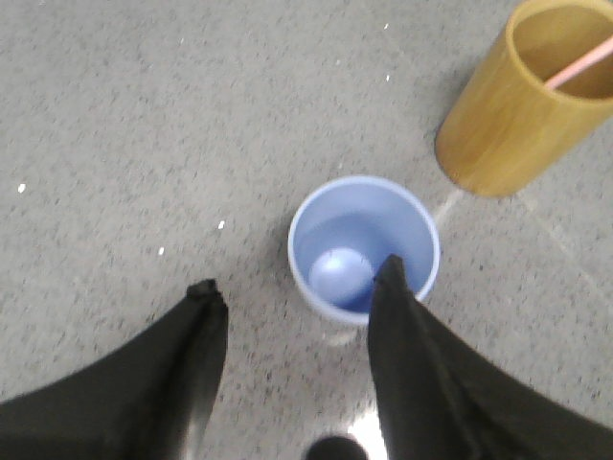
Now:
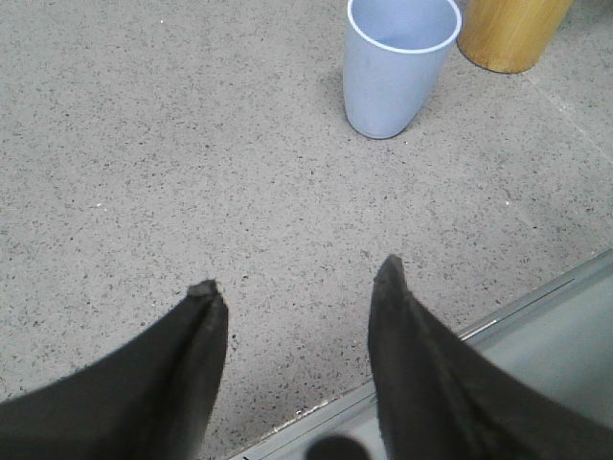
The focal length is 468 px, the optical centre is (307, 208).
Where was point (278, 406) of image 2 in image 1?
out of view
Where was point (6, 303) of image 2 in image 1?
out of view
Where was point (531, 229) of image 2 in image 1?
hidden
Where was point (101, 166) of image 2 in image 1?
hidden
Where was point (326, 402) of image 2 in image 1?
out of view
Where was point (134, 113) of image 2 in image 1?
[41, 310]
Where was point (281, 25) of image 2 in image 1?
[217, 144]
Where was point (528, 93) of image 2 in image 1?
[523, 225]
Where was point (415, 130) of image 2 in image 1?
hidden
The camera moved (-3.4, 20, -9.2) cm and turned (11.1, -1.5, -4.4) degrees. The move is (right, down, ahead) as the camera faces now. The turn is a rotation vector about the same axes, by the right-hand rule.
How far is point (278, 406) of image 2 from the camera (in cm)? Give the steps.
Match in image 1: out of view, so can't triangulate
Depth ≈ 29.0 cm
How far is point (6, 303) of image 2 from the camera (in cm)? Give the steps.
Match in image 1: out of view, so can't triangulate
Depth ≈ 31.6 cm
